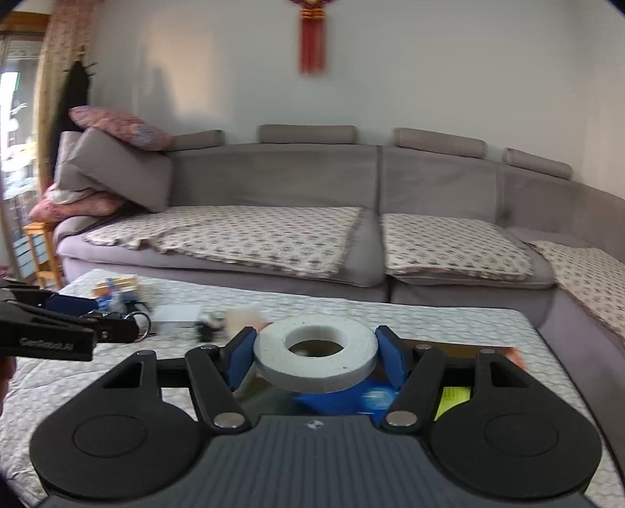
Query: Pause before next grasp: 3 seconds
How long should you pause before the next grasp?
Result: 3 seconds
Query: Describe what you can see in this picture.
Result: A black gripper with blue fingertips holds a white ring-shaped roll above a table covered with a quilted cloth, with a large grey sofa behind it.
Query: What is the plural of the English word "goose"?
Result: The plural of "goose" is "geese".
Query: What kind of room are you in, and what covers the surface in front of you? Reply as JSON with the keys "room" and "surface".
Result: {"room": "living room", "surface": "white quilted cloth"}
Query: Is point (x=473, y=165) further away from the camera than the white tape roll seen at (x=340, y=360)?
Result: Yes.
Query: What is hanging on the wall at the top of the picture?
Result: A red tasselled ornament
